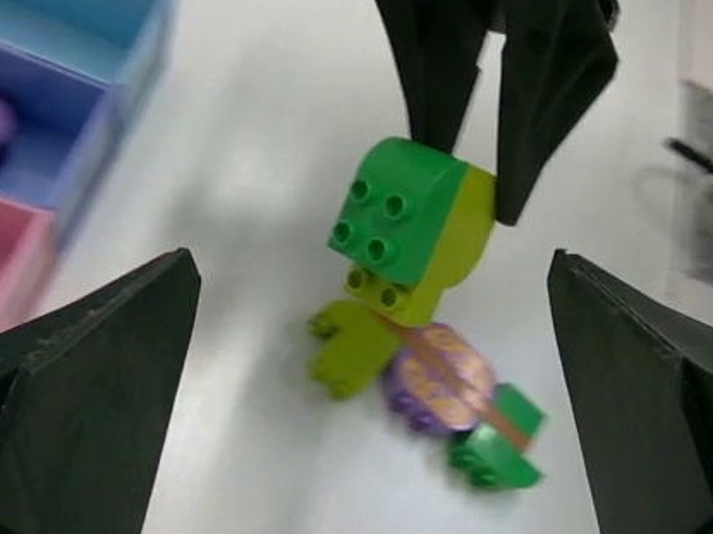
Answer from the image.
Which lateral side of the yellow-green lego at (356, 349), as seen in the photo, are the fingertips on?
right
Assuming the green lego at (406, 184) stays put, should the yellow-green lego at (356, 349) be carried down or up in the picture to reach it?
up
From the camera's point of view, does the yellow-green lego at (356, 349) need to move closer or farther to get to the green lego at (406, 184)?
closer
